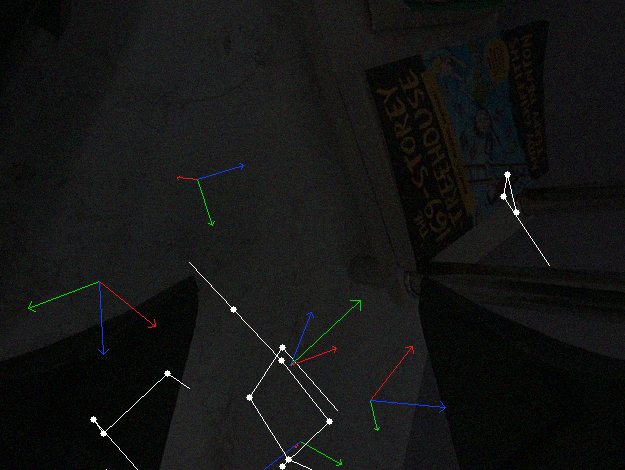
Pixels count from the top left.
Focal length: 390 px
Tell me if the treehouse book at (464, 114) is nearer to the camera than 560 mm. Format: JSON {"answer": true}
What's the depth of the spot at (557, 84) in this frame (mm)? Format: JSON {"answer_mm": 432}
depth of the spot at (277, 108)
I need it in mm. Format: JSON {"answer_mm": 293}
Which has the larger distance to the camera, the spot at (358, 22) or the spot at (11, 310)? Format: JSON {"answer": "spot at (358, 22)"}
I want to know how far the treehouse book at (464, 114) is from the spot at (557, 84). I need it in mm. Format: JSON {"answer_mm": 244}
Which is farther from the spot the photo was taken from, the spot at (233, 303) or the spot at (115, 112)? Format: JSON {"answer": "spot at (233, 303)"}
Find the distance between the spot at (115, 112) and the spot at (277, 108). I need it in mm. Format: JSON {"answer_mm": 112}
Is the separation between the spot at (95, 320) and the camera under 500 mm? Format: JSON {"answer": true}
